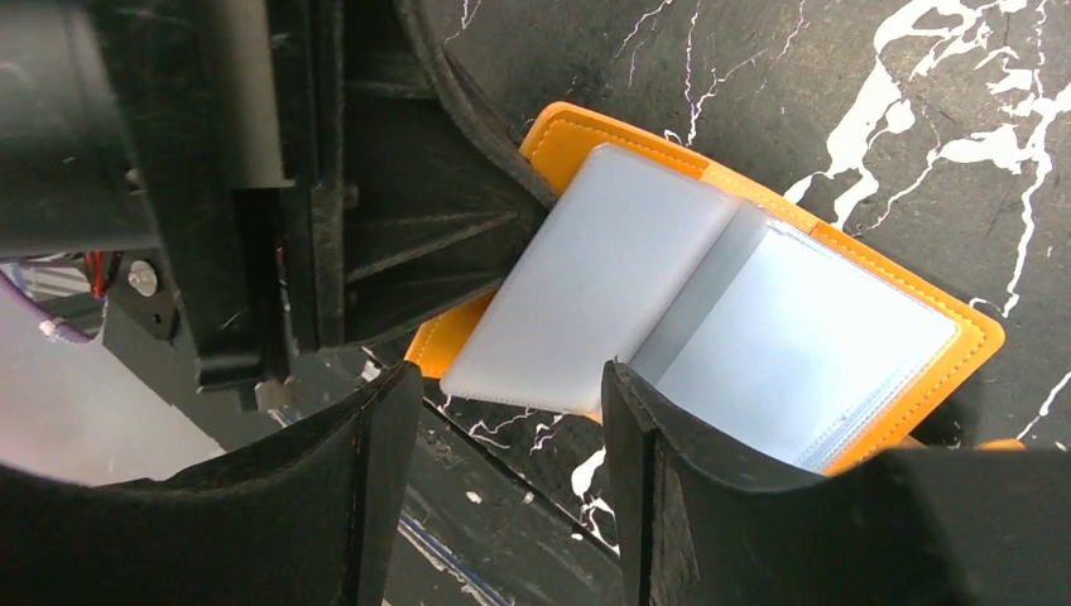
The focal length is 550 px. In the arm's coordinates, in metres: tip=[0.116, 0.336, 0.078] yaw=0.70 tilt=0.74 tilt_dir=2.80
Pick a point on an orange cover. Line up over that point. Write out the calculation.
Orange cover: pixel (570, 131)
Where the gripper would land: (542, 348)
Offset right in the image ≈ 0.015 m
Offset up in the image ≈ 0.063 m
Image right, in the arm's axes = (cos(yaw), sin(yaw)) = (cos(0.70), sin(0.70)) = (0.765, 0.644)
Image up, in the arm's axes = (-sin(yaw), cos(yaw)) = (-0.644, 0.765)
Move = offset right × image right + offset up × image up = 0.015 × (0.765, 0.644) + 0.063 × (-0.644, 0.765) = (-0.029, 0.058) m
Goal = tip + move = (0.116, 0.336) + (-0.029, 0.058) = (0.087, 0.394) m
Distance to move = √((-0.029)² + 0.058²) = 0.065 m
Lined up to begin with (within 0.02 m)? 0.065 ≥ 0.02, so no
